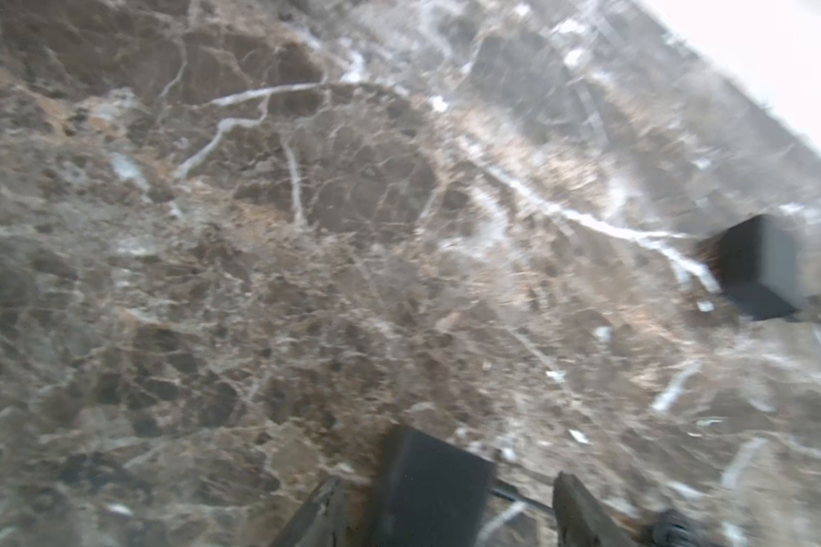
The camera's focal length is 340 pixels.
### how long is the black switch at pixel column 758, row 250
Around 6 cm.

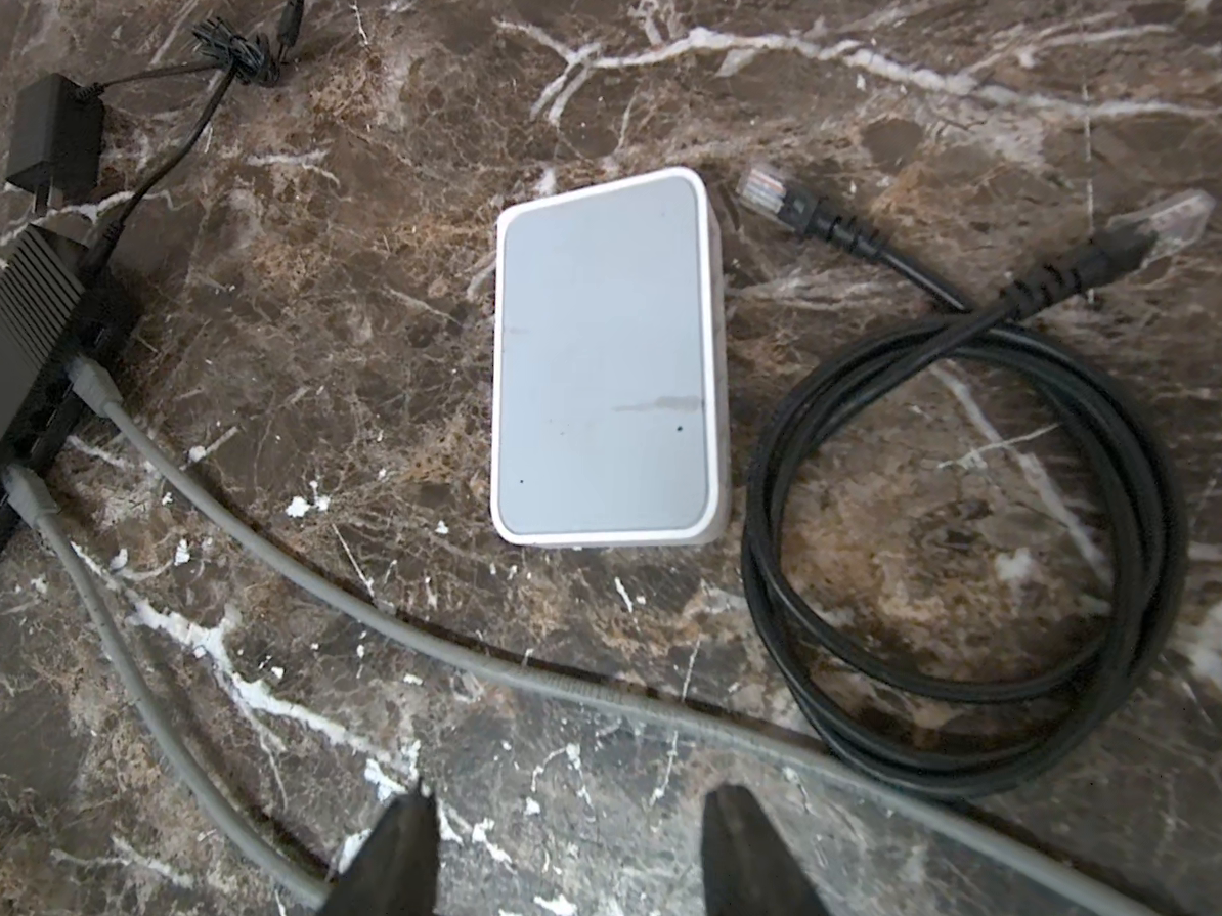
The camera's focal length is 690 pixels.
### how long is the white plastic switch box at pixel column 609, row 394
Around 10 cm.

